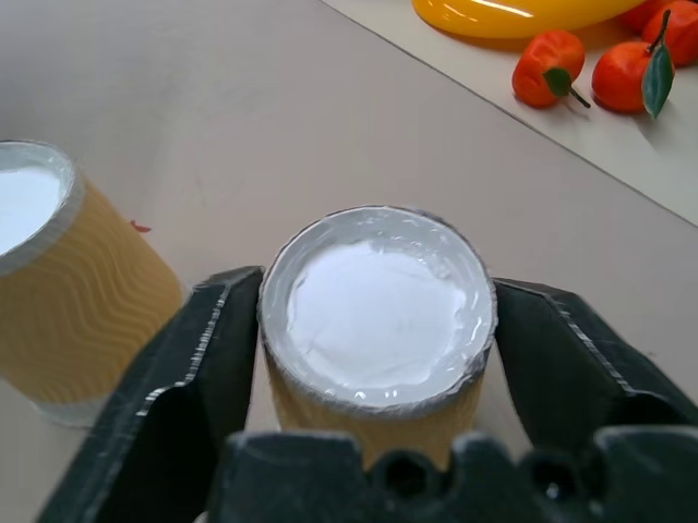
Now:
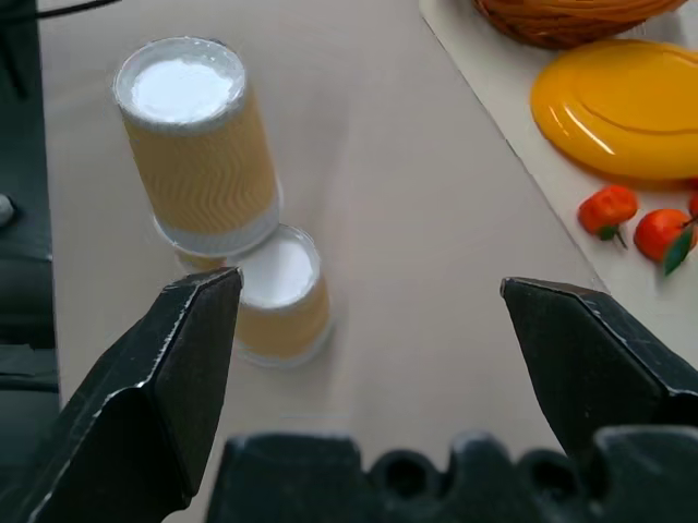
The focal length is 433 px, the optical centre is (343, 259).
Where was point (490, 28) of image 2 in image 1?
out of view
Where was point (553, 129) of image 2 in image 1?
[448, 16]
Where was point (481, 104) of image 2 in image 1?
[356, 21]
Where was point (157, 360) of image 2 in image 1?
on the gripper
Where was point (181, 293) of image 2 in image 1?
on the gripper
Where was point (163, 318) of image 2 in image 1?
on the gripper
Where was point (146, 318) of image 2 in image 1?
on the gripper
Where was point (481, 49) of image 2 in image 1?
out of view
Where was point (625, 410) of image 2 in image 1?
on the gripper
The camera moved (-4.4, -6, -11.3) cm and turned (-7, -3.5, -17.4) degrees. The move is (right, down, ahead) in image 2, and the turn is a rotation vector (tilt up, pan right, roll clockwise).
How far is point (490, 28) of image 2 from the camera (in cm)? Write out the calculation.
Match in image 1: out of view, so can't triangulate
Estimated depth ≈ 49.2 cm
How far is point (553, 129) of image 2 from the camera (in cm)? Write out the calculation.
Match in image 1: (448, 16)
Lens distortion: small
With the camera's turn undone = (448, 16) rotated by (7, 3.5, 17.4) degrees = (569, -12)
Shift in y = -12 - 129 = -141 px
Pixels from centre = -12 - 259 = -271 px
Depth = (focal length × move down - pixels from centre × move ahead) / shift = (433 × (-6) - (-271) × (-11.3)) / (-141) = (-2598 - 3062.3) / (-141) = -5660.3 / (-141) = 40.1 cm
